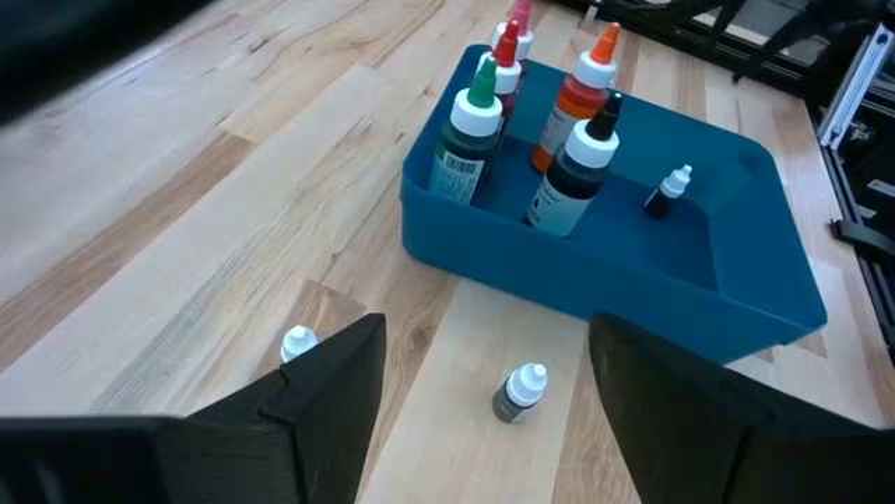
Taking the white cap at [526, 384] as reference, the teal rectangular plastic bin at [701, 273] appears on the right side in the photo.
Pushing the teal rectangular plastic bin at [701, 273] to the white-topped bottle at [299, 336] moves it, in depth from the camera, closer
Left/right direction to push the white cap at [526, 384] to the white-topped bottle at [299, 336]: left.
Horizontal move in the image needed to bring the dark bottle at [576, 175] to the white-topped bottle at [299, 336]: left.
For the white-topped bottle at [299, 336] versus the dark bottle at [576, 175] in the camera frame, the vertical direction is down.
Pushing the teal rectangular plastic bin at [701, 273] to the white cap at [526, 384] moves it, in depth from the camera, closer
